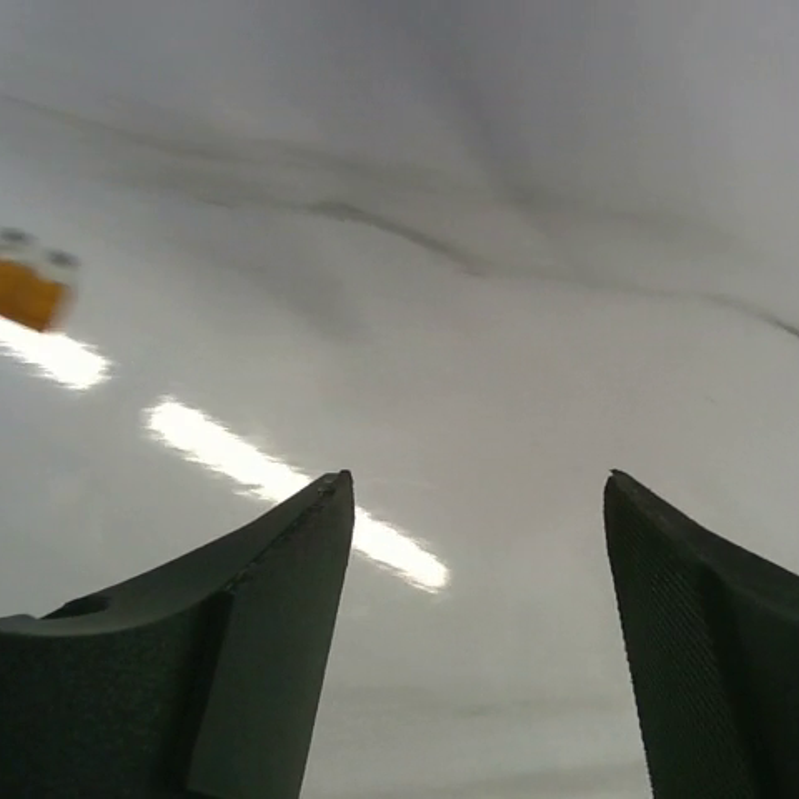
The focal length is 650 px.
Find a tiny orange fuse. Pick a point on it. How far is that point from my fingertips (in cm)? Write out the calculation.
Where the fingertips would meet: pixel (450, 481), depth ≈ 15.0 cm
Tiny orange fuse: pixel (20, 282), depth ≈ 15.1 cm
Forward = object depth − fingertip depth = 15.1 − 15.0 = 0.1 cm
Right of the fingertips ≈ -10.1 cm
Down from the fingertips ≈ -4.6 cm
Straight-line distance = √(forward² + right² + down²) = √(0.1² + (-10.1)² + (-4.6)²) = 11.1 cm
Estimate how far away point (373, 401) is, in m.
0.193
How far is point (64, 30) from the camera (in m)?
0.135
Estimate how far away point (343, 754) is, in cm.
25.6
